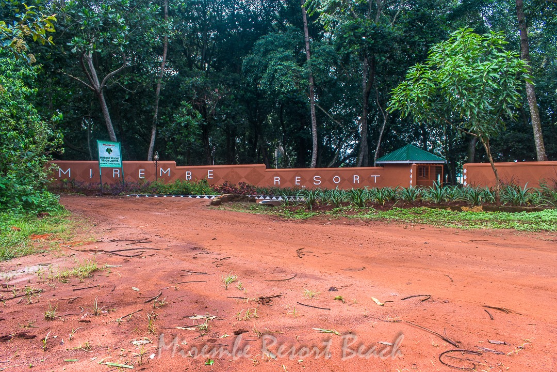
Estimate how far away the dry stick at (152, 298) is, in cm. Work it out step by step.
Opposite edges: (144, 303), (162, 292)
Physical size ≈ 21.9 cm
Size in pixels = √((162 − 144)² + (303 − 292)²) = 21 px
Focal length ≈ 350 px
Distance from the camera = focal length × physical size ÷ size in pixels = 350 × 21.9 ÷ 21 = 365.0 cm
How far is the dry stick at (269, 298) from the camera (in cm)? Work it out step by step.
Opposite edges: (257, 298), (281, 295)
Physical size ≈ 26.4 cm
Size in pixels = √((281 − 257)² + (298 − 295)²) = 24 px
Distance from the camera = focal length × physical size ÷ size in pixels = 350 × 26.4 ÷ 24 = 385.0 cm
